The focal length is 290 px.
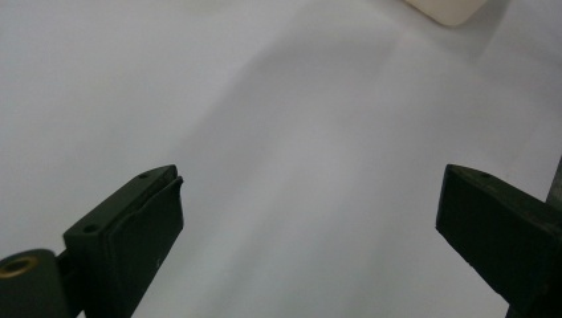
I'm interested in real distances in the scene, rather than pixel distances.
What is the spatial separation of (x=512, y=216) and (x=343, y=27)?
0.265 metres

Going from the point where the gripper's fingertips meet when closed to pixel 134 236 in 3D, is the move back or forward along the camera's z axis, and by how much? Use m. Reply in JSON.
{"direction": "back", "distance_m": 0.045}

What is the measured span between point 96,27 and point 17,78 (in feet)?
0.235

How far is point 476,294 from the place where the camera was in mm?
211

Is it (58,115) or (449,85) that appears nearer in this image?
(58,115)

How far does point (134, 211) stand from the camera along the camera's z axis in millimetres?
70

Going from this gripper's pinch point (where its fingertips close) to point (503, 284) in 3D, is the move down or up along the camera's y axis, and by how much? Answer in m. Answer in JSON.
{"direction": "down", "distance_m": 0.025}

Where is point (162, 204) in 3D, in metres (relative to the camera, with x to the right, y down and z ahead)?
(-0.033, 0.013, 0.081)

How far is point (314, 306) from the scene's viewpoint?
0.623ft

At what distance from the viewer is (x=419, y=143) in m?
0.252

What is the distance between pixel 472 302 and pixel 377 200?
0.098 metres

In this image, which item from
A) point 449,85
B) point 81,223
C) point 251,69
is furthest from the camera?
point 449,85

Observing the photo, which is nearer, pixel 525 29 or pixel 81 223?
pixel 81 223

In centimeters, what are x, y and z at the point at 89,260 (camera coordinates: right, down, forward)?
(-4.0, 2.1, 6.0)

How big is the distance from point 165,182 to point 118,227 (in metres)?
0.024

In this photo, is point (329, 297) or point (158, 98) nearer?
point (329, 297)

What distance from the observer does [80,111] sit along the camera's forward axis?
0.701ft

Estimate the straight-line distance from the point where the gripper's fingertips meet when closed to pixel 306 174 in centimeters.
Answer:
11.1

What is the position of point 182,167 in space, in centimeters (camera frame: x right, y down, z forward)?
(-7.2, 0.6, 21.0)

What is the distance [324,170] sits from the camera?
0.227 metres

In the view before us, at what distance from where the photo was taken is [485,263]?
3.09 inches

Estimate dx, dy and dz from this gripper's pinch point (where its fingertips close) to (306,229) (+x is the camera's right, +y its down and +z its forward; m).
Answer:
(0.009, 0.043, 0.094)

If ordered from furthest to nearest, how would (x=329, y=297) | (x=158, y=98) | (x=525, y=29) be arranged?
(x=525, y=29) > (x=158, y=98) > (x=329, y=297)

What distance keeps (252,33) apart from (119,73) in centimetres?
12.0

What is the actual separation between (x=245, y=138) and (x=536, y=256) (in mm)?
187

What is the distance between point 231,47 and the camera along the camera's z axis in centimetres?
25.8

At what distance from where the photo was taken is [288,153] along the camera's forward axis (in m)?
0.228
